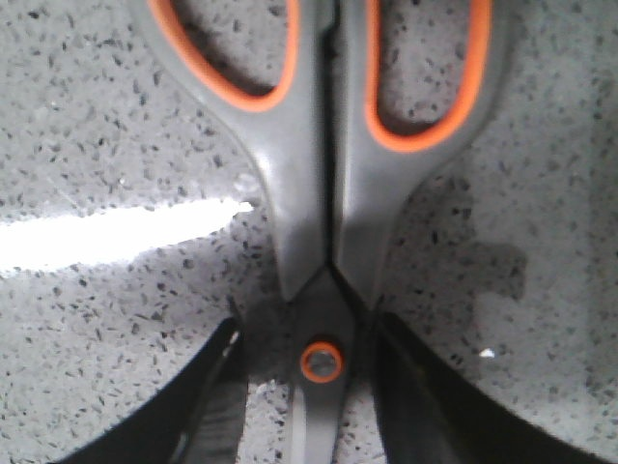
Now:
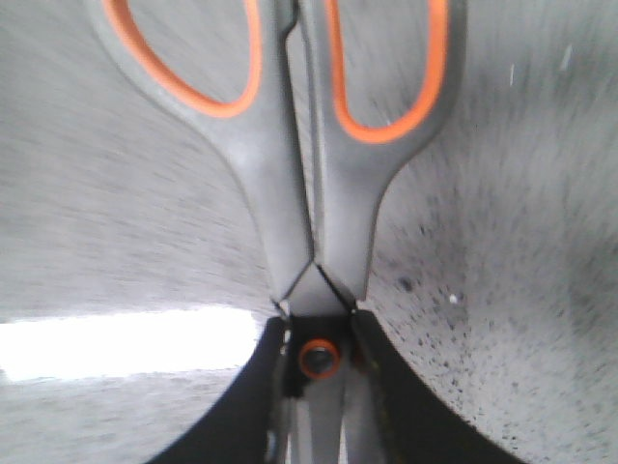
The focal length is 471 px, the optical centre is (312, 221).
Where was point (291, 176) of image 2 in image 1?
moved
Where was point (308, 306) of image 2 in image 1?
moved
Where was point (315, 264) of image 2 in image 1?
moved
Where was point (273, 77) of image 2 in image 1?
moved
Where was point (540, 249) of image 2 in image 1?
out of view
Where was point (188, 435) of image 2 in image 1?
on the gripper
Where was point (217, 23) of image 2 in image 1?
out of view
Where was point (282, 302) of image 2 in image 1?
moved
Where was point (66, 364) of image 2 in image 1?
out of view
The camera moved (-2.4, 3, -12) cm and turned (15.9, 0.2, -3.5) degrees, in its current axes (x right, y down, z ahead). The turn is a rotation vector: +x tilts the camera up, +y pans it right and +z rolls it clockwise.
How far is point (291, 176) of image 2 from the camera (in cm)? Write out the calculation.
Same point in image 1: it moved, so can't triangulate
Depth by eye ≈ 10.8 cm
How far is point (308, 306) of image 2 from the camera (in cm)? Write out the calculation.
Same point in image 1: it moved, so can't triangulate
Depth by eye ≈ 11.0 cm
